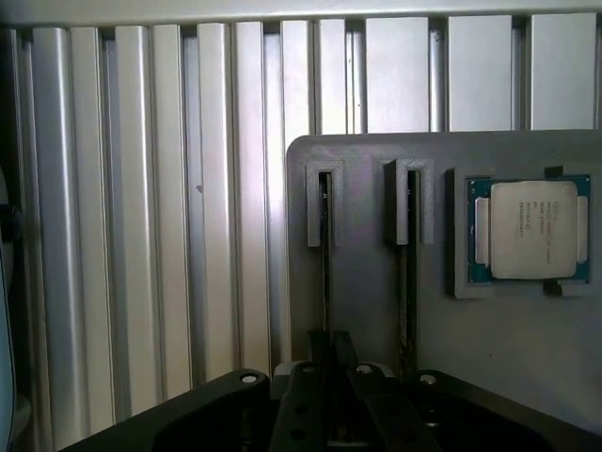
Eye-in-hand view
Query: Estimate the distance from the camera to the spot at x=278, y=163.
A) 18.0 centimetres
B) 9.8 centimetres
Result: A) 18.0 centimetres
Query: What's the depth to the spot at x=546, y=288?
A) 33.6 centimetres
B) 17.2 centimetres
Result: B) 17.2 centimetres
Query: Estimate, in the real 3D scene, the distance from the spot at x=81, y=202 to the spot at x=353, y=312.
A) 21.1 centimetres
B) 31.0 centimetres
C) 14.3 centimetres
Result: C) 14.3 centimetres
